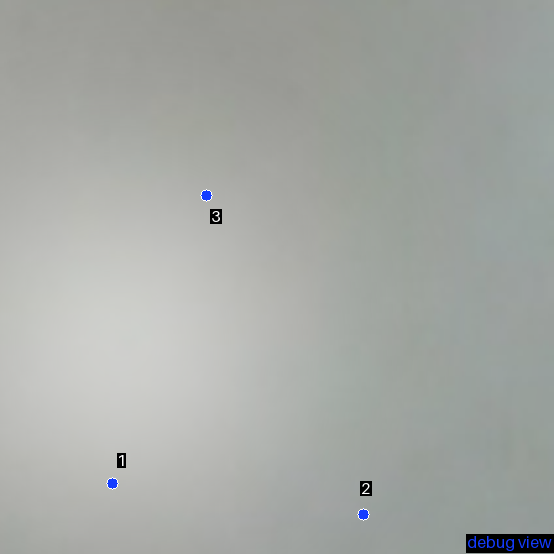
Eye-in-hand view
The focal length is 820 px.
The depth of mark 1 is 71 mm.
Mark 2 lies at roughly 73 mm from the camera.
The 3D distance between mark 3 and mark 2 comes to 21 mm.
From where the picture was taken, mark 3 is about 68 mm away.
